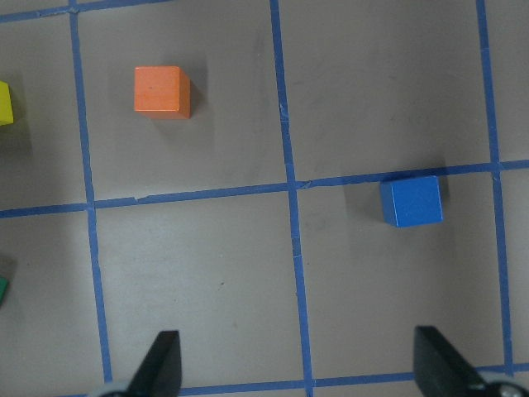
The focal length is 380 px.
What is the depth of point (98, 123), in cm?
46.5
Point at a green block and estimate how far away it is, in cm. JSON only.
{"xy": [4, 281], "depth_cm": 47.3}
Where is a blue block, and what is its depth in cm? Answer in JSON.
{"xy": [410, 200], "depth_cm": 40.3}
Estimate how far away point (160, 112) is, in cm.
41.8
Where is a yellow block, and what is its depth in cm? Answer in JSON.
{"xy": [6, 111], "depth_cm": 45.6}
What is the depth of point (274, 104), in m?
0.455
